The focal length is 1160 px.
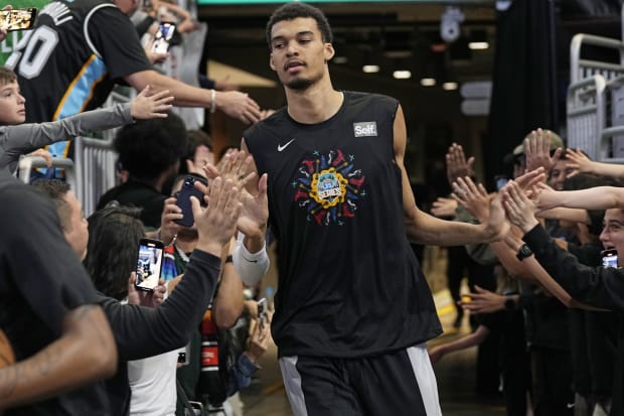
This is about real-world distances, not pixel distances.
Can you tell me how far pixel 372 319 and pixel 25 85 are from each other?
236 cm

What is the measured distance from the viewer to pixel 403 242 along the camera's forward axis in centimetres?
441

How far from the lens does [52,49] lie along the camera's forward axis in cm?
570

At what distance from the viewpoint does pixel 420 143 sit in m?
30.8

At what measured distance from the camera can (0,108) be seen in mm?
4445

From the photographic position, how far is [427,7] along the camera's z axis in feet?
41.4

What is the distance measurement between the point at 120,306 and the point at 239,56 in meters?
16.4

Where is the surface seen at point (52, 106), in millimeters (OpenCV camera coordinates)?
(-1282, -503, 5734)

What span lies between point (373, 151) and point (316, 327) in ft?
2.30

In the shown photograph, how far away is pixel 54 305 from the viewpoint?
2.44 metres

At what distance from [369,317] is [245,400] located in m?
5.50

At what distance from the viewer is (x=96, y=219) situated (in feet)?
13.6

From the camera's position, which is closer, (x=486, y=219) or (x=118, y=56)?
(x=486, y=219)

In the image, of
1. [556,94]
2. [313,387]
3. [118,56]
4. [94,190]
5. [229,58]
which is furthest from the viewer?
[229,58]

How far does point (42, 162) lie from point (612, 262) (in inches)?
99.5

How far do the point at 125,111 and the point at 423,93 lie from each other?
24.5m

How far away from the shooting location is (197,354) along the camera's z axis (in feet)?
16.7

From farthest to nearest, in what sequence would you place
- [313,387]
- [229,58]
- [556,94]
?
[229,58]
[556,94]
[313,387]

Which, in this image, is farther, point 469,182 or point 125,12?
point 125,12

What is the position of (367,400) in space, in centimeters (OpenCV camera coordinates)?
(20, 71, 425)

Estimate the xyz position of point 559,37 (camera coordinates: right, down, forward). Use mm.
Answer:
(2242, -1544, 10516)

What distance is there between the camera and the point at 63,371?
2398 mm
